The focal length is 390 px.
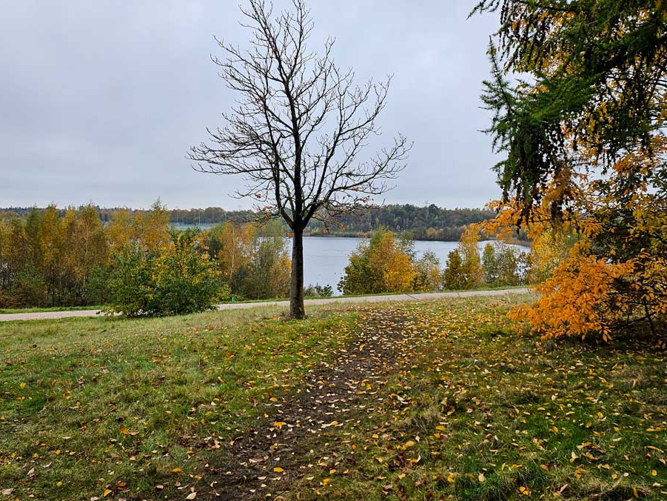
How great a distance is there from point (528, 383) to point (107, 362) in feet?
22.4

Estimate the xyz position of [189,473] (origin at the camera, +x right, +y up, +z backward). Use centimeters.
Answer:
(-146, -226, -396)

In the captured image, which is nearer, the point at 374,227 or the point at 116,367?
the point at 116,367

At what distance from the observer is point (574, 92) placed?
3.38m

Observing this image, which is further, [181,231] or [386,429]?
[181,231]

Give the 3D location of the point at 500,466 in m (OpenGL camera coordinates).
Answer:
(1.54, -2.00, -3.55)

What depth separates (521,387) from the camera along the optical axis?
5206mm

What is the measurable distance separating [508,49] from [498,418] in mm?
4473

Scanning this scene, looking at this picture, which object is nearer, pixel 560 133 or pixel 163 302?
pixel 560 133

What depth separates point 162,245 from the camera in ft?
56.9

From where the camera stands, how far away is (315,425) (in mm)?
4977

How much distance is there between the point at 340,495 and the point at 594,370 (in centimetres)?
425

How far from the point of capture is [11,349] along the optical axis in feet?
26.0

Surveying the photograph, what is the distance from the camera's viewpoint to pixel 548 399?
4.78 metres

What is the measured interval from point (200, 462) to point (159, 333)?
5.74 meters

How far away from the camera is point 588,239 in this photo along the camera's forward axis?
21.0 feet

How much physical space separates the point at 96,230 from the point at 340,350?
127ft

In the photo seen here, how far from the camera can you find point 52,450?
4.23 meters

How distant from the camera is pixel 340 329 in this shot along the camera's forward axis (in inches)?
373

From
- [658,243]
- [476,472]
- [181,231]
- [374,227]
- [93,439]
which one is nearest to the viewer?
[476,472]

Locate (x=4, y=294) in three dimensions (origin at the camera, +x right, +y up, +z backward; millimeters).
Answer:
(-25129, -3384, -30086)

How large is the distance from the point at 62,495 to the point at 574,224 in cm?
727

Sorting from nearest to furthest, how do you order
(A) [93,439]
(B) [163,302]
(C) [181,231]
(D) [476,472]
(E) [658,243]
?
1. (D) [476,472]
2. (A) [93,439]
3. (E) [658,243]
4. (B) [163,302]
5. (C) [181,231]
